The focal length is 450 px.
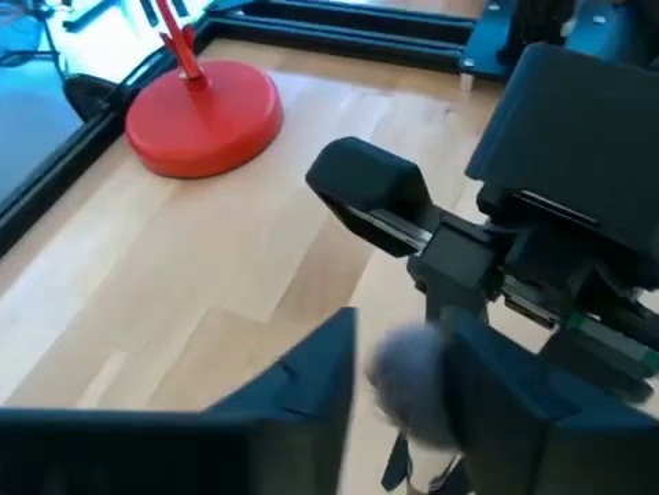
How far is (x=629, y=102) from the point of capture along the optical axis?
10.0 cm

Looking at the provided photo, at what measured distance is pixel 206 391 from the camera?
0.959 feet

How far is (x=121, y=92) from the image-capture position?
45.9 cm

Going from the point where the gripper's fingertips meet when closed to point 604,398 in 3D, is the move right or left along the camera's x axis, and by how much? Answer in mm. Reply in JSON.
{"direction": "right", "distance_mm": 24}

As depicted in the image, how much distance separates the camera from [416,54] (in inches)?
18.23

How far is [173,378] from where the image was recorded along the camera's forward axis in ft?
0.985

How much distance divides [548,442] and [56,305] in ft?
1.229

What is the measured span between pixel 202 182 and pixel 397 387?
0.350 m

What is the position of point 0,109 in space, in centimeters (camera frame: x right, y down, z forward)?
(-144.9, -60.9, 204.1)

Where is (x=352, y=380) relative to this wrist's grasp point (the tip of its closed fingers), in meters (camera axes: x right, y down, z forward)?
(-0.012, 0.007, -0.016)

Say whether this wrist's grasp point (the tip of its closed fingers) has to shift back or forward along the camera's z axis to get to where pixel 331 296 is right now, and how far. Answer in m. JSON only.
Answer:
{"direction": "forward", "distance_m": 0.213}

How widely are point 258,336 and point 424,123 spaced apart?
0.252 meters

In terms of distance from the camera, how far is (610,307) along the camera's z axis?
13.3 cm

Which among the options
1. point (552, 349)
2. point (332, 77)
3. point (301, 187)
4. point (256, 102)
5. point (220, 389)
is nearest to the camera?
point (552, 349)

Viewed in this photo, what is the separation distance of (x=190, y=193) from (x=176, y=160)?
0.030 meters

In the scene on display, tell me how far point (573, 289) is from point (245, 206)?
0.300 meters

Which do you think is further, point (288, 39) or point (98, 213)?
point (288, 39)

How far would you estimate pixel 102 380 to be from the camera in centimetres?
30.7

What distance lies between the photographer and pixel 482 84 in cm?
44.1

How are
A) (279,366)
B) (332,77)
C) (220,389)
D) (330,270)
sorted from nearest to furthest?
1. (279,366)
2. (220,389)
3. (330,270)
4. (332,77)

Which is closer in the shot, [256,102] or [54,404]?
[54,404]

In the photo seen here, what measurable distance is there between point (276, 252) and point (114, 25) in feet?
8.538

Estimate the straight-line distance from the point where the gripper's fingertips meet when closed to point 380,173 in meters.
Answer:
0.072

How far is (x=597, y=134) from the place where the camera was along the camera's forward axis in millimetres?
105

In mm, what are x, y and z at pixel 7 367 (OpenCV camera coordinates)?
(-225, 84, 322)

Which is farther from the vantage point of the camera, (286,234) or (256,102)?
(256,102)

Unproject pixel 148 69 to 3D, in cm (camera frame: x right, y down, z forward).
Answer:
(-19.2, -18.9, 48.5)
